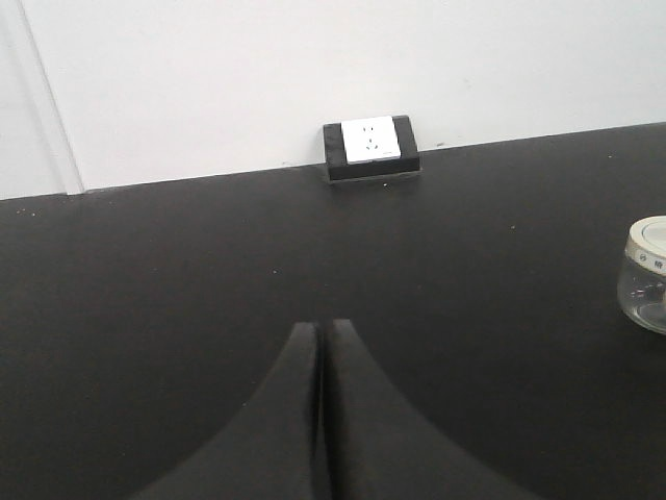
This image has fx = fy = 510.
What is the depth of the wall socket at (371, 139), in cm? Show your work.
Real span: about 8.6 cm
Edges: (344, 143), (397, 136)
Span in pixels = sqrt((397 - 344)^2 + (143 - 136)^2) = 53 px
Distance from the camera = focal length * real span / span in pixels = 510 * 8.6 / 53 = 82.8 cm
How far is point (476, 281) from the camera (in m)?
0.532
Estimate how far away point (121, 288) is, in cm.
59.3
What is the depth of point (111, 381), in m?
0.454
